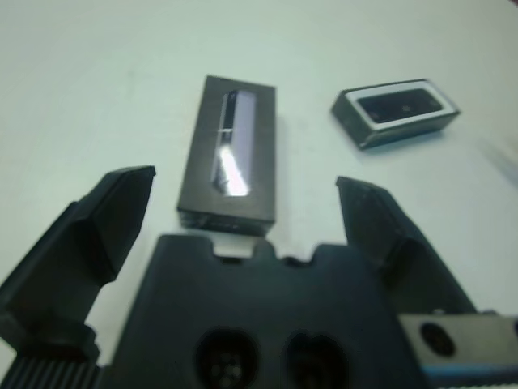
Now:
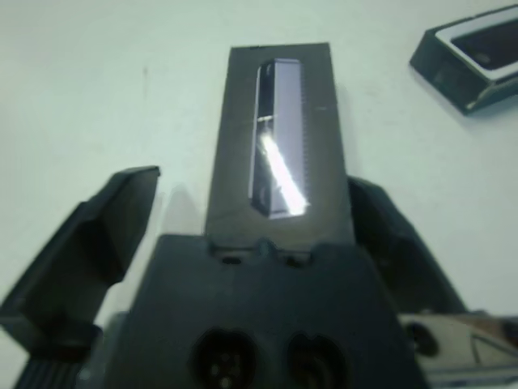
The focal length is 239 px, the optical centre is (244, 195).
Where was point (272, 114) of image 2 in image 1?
[231, 128]
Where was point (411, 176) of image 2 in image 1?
[320, 185]
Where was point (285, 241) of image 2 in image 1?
[231, 212]
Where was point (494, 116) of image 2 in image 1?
[378, 154]
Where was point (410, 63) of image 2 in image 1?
[331, 110]
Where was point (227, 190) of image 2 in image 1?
[194, 175]
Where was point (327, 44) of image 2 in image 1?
[275, 87]
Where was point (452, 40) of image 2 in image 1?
[358, 100]
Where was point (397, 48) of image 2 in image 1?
[324, 98]
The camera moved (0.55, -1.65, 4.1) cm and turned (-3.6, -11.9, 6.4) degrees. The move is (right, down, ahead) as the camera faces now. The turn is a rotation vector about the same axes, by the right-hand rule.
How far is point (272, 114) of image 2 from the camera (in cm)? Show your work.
Same point in image 1: (231, 128)
Lens distortion: small
Without the rotation = (231, 128) rotated by (3.6, 11.9, -6.4) degrees = (273, 110)
Shift in y = 110 - 114 = -4 px, too small to triangulate
Estimated depth: about 11.1 cm
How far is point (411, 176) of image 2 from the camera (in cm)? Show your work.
Same point in image 1: (320, 185)
Lens distortion: small
Without the rotation = (320, 185) rotated by (3.6, 11.9, -6.4) degrees = (377, 156)
Shift in x = 377 - 411 = -34 px
Pixels from centre = 377 - 244 = 133 px
Depth = (focal length * move right - pixels from centre * move ahead) / shift = (239 * 0.55 - 133 * 4.1) / (-34) = (131.45 - 545.3) / (-34) = -413.85 / (-34) = 12.2 cm
